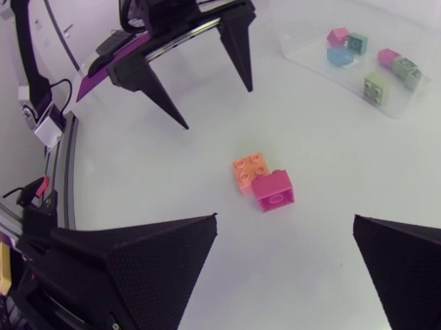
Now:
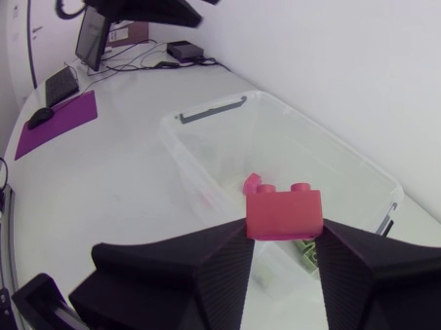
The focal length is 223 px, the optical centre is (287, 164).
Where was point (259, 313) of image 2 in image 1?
[376, 128]
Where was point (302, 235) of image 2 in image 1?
moved
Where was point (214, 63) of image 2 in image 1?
out of view
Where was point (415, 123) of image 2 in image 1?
out of view
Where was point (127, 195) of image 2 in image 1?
[211, 64]
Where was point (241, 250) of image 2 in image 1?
on the gripper
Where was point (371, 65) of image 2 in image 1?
out of view
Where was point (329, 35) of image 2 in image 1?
out of view
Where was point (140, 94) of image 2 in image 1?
hidden
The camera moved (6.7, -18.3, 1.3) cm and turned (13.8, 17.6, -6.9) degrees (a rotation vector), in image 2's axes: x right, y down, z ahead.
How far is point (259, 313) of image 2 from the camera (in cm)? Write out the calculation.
Match in image 1: (376, 128)
Lens distortion: too large to triangulate
Depth ≈ 26.0 cm
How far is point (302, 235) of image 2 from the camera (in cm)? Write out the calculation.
Match in image 1: it moved, so can't triangulate
Depth ≈ 9.2 cm
